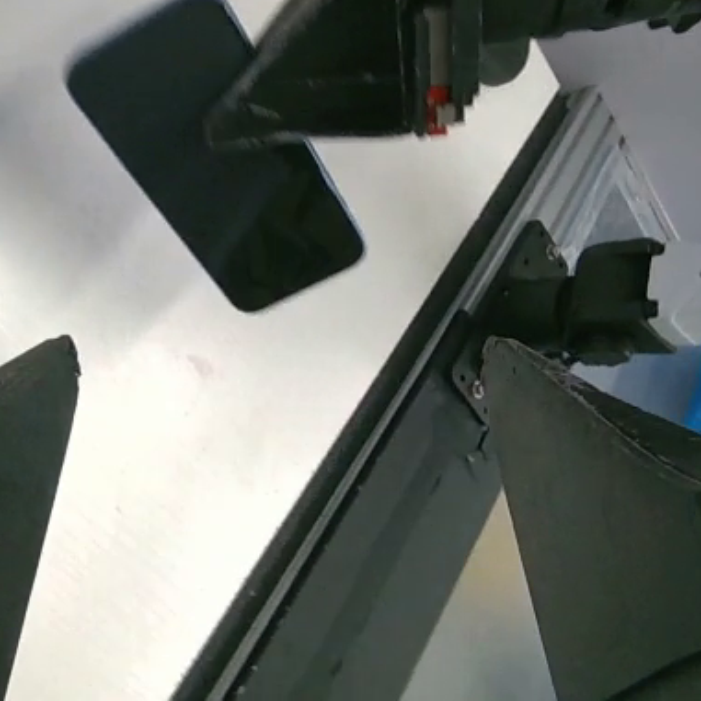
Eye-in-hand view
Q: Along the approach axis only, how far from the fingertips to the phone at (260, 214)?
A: 13.7 cm
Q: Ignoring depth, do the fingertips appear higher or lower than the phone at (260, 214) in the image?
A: lower
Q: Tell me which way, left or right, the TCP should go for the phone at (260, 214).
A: left
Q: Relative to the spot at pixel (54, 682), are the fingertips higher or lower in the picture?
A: higher
